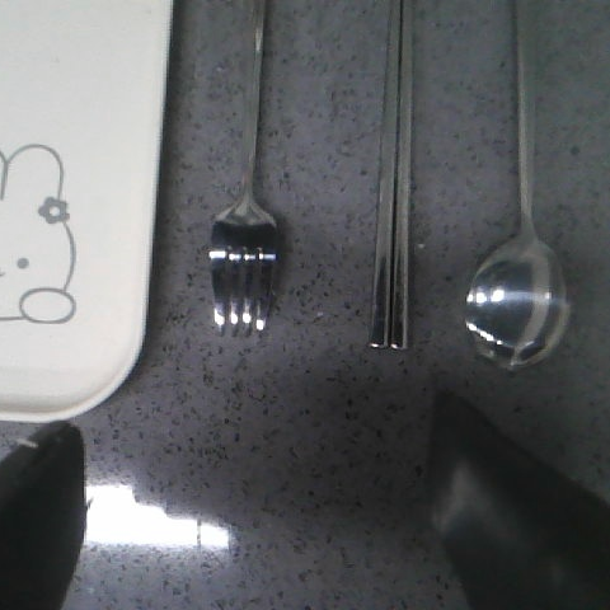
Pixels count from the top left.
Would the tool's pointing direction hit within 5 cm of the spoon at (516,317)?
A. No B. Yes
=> A.
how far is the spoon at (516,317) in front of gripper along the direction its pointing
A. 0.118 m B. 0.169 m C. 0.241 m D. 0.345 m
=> A.
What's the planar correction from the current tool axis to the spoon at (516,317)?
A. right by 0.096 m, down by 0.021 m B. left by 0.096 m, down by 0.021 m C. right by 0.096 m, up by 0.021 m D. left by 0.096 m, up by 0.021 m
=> A.
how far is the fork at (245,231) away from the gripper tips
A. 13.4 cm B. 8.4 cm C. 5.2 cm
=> A.
